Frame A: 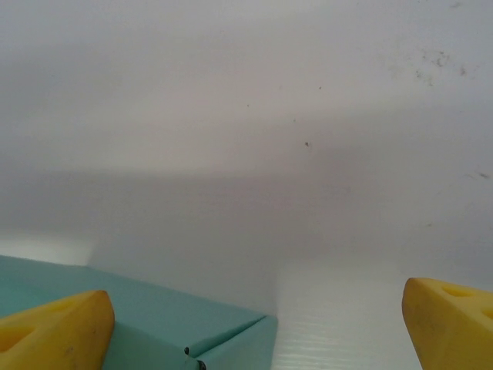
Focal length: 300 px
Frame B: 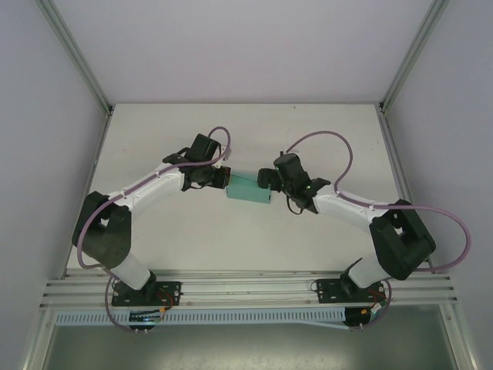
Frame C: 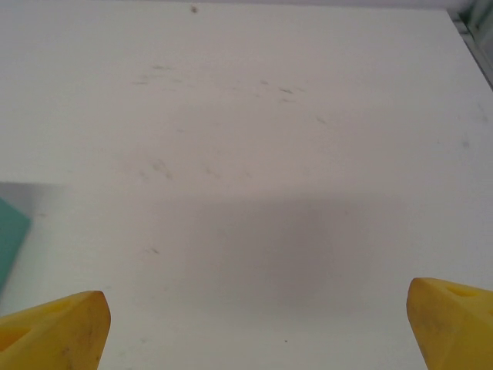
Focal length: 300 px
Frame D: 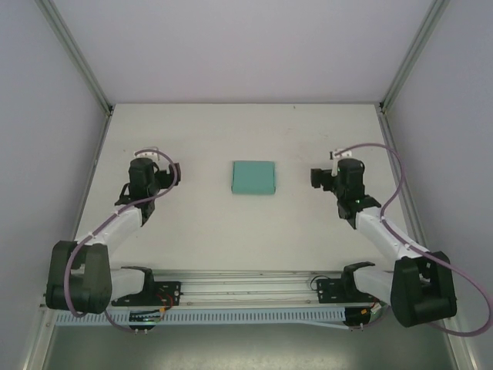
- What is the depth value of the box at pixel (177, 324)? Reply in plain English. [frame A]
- The camera is 0.119 m from the box at pixel (177, 324).
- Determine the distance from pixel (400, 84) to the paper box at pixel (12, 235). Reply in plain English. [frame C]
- My estimate is 0.395 m.
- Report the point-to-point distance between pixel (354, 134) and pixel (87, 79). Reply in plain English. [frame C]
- Somewhere around 0.288 m.
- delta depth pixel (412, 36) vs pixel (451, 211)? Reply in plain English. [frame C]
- I'd say 0.129 m.
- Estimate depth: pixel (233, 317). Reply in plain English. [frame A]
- It's roughly 0.158 m from the lens.
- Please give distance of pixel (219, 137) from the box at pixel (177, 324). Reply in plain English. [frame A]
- approx 0.140 m
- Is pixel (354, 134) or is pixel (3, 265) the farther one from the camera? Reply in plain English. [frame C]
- pixel (354, 134)
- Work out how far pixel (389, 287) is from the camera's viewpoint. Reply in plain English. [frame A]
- Depth: 0.166 m.
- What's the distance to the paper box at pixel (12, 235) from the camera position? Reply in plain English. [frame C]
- Looks like 0.222 m.
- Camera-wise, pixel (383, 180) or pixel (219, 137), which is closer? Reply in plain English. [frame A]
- Pixel (383, 180), it seems.
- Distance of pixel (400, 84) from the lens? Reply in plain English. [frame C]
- 0.335 m from the camera.
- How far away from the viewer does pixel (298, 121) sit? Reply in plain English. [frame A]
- Roughly 0.211 m.
